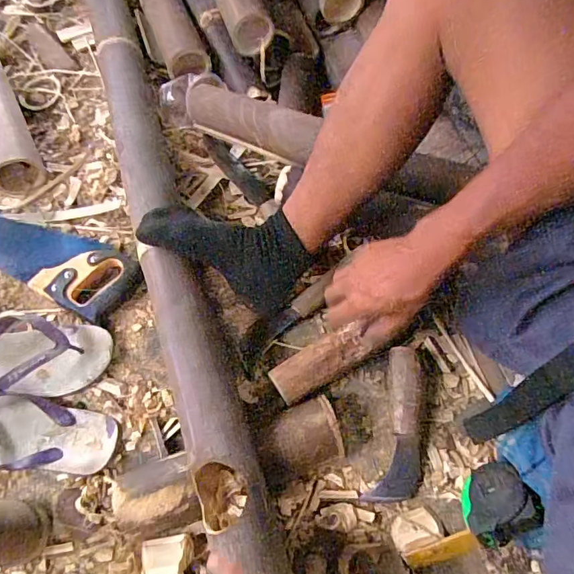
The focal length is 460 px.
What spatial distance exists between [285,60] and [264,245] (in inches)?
15.15

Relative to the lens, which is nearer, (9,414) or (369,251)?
(369,251)

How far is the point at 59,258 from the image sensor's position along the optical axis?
2.326 ft

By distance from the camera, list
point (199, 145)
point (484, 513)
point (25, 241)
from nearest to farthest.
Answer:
point (484, 513), point (25, 241), point (199, 145)

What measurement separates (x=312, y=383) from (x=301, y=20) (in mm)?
604

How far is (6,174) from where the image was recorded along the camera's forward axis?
0.77 meters

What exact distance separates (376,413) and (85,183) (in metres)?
0.58

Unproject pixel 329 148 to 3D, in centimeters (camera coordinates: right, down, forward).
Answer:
(4.8, -15.4, 53.8)

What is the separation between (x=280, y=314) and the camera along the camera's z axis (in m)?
0.65

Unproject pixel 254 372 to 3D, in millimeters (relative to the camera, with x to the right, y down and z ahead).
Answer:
(-45, 119, 629)

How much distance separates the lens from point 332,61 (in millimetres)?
846

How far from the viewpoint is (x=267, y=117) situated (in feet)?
2.29

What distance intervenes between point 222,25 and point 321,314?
0.51m

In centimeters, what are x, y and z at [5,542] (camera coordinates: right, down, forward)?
(-28.7, 26.1, 45.2)

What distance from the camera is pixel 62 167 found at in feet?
2.59

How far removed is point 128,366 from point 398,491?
395 millimetres

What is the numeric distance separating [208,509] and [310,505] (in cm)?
12.9

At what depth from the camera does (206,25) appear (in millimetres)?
862

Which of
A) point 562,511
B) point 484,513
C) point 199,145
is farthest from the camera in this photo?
point 199,145

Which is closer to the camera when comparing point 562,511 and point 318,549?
point 562,511

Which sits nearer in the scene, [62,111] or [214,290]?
[214,290]

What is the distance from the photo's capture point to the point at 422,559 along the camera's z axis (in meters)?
0.50

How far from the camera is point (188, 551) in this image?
52.1cm
